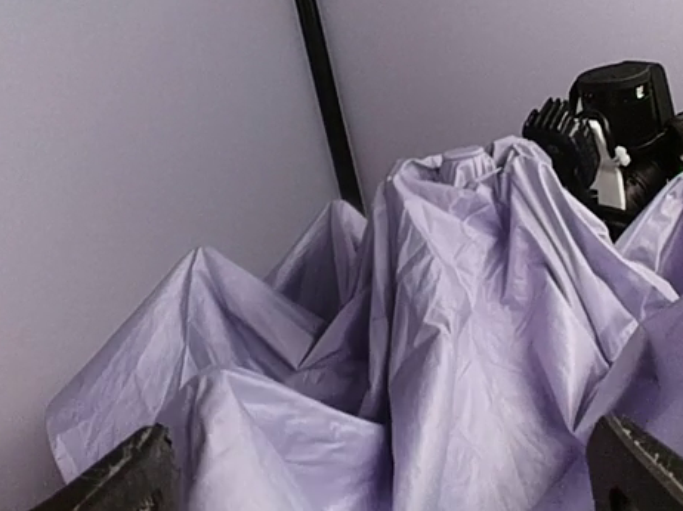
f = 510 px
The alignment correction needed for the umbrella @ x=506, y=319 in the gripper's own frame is 0.056 m right and 0.054 m down.
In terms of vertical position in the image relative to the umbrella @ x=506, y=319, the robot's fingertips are further down.
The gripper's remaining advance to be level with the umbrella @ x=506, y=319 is 0.111 m.
